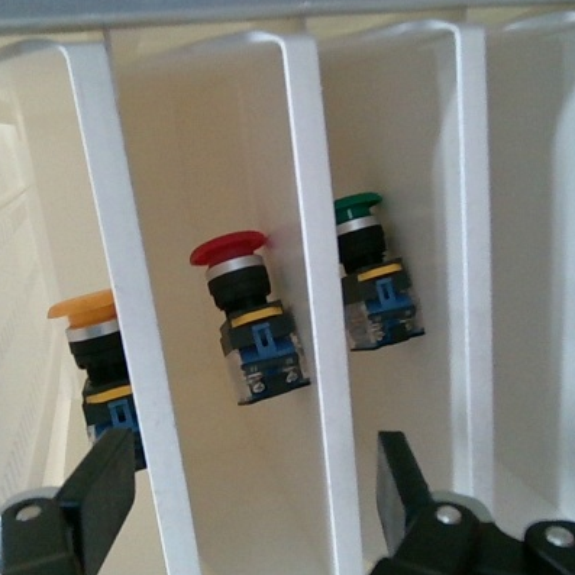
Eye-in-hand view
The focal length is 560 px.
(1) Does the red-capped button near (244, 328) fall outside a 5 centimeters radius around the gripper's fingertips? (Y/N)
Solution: Y
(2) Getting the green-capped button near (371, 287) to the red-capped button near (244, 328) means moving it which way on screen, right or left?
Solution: left
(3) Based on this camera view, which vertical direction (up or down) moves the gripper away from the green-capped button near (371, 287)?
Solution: down
